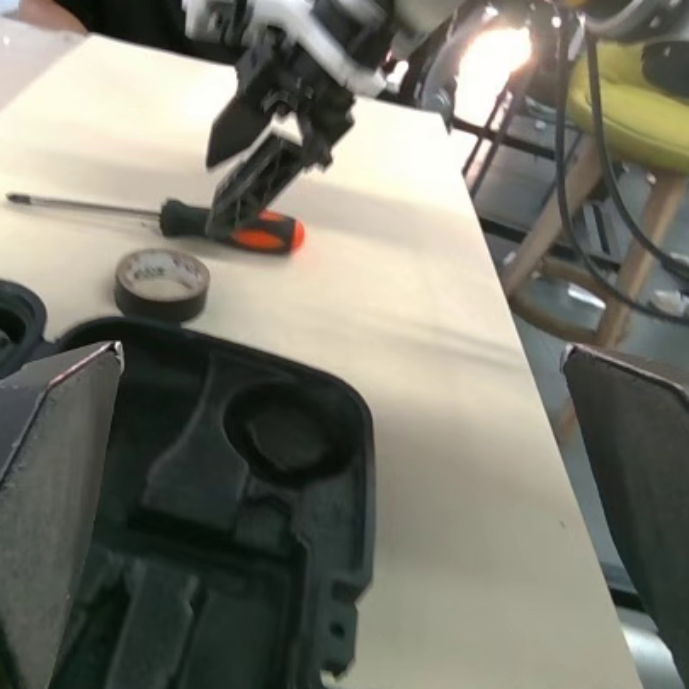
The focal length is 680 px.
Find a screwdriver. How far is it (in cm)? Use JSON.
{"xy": [278, 235], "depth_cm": 41.0}
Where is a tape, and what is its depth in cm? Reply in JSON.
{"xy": [160, 283], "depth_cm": 34.4}
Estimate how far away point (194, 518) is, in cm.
23.7
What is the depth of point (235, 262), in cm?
39.4
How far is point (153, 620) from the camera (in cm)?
20.4
